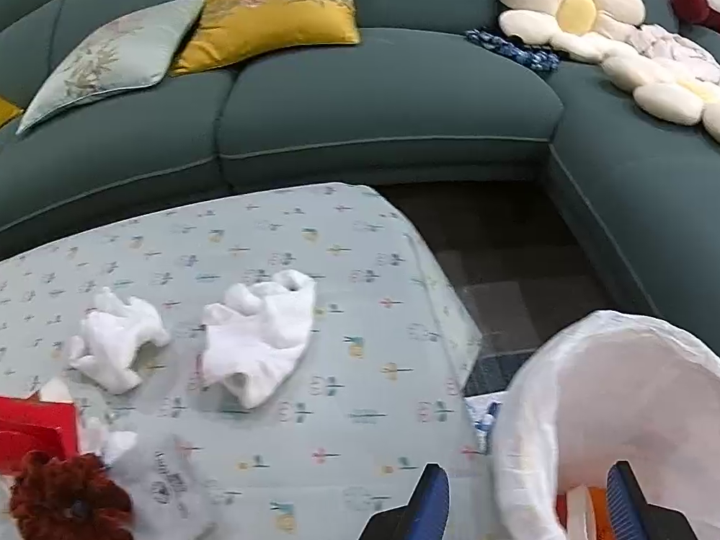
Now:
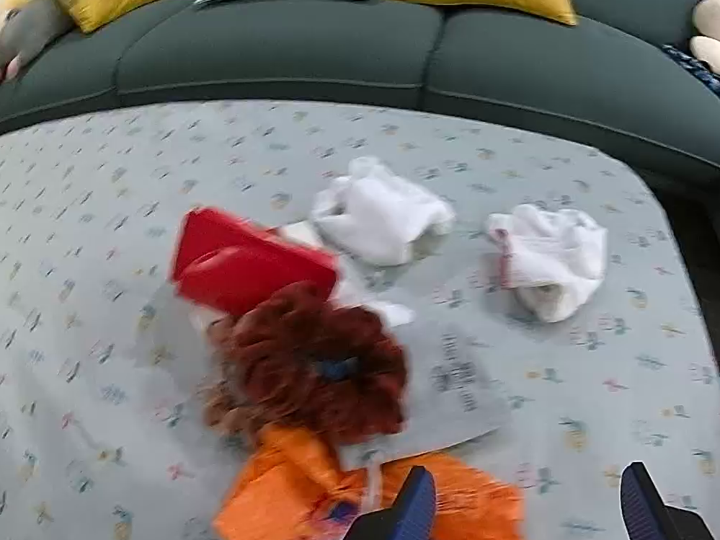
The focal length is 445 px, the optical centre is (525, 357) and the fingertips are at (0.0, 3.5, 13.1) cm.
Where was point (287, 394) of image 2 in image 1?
out of view
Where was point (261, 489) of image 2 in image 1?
out of view
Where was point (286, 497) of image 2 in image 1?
out of view
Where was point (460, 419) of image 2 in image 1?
[179, 527]
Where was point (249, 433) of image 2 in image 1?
out of view
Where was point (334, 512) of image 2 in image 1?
out of view
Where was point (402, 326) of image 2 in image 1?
[126, 453]
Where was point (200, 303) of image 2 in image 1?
[1, 473]
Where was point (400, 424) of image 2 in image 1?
out of view
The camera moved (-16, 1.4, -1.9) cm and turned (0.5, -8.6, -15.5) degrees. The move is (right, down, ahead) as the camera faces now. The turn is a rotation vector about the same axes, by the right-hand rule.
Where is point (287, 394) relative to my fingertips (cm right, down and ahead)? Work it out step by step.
Same point in image 1: out of view, so can't triangulate
Depth ≈ 17.1 cm
Right of the camera ≈ -10.2 cm
Down from the camera ≈ 1.6 cm
From the fingertips = (right, down, depth) - fingertips = (-10.2, 1.6, 17.1) - (0.0, 3.5, 13.1) = (-10.2, -1.9, 4.0) cm
Between the fingers? no
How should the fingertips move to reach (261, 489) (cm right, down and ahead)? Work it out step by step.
Same point in image 1: out of view, so can't triangulate
Depth ≈ 17.6 cm
Right of the camera ≈ -12.5 cm
Down from the camera ≈ 6.2 cm
From the fingertips = (right, down, depth) - fingertips = (-12.5, 6.2, 17.6) - (0.0, 3.5, 13.1) = (-12.5, 2.7, 4.5) cm
Between the fingers? no
